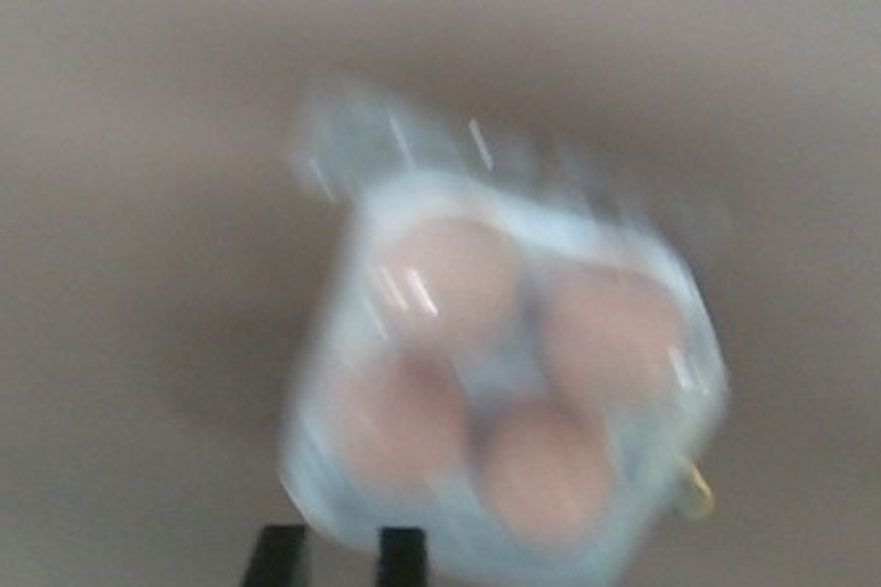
Q1. What gripper opening do I need for the orange-brown egg at [447, 279]? Tell me briefly.
A1. Edge to edge, the orange-brown egg at [447, 279] spans 1.6 in.

Q2. Depth reading at the orange-brown egg at [447, 279]? Use a full sentence.
A2. The camera depth at the orange-brown egg at [447, 279] is 10.8 in.

